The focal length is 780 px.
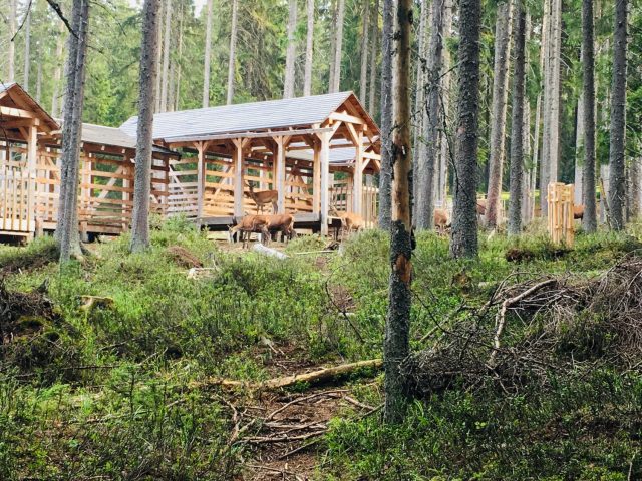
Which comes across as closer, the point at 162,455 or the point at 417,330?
the point at 162,455

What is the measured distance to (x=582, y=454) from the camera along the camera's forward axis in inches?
210

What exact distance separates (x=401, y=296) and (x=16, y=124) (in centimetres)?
2083

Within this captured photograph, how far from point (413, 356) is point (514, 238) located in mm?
10670

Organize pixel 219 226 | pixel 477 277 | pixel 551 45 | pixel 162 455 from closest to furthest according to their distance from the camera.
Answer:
pixel 162 455
pixel 477 277
pixel 219 226
pixel 551 45

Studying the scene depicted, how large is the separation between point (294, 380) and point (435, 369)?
1787 millimetres

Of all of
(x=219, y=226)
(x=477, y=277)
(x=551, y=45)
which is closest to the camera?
(x=477, y=277)

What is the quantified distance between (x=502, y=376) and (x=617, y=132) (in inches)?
543

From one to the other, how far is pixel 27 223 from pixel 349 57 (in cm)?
3137

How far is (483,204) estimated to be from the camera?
37750 millimetres

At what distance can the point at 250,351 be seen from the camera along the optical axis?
9.24 meters

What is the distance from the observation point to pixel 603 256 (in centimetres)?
1367

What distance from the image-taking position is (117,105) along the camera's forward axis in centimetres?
5962

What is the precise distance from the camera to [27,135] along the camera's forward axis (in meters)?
24.4

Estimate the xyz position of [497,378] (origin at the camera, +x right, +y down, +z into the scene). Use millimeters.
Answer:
(1547, 1212, 6816)

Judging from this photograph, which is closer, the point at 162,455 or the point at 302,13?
the point at 162,455

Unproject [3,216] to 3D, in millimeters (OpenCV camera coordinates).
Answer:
(-9272, -688, 22656)

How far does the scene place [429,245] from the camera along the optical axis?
1563cm

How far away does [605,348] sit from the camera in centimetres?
745

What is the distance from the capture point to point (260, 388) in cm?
796

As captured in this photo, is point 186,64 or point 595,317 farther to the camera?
point 186,64

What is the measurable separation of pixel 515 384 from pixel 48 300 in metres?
5.96

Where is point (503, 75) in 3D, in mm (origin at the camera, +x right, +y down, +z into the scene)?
(5636, -5108, 24016)
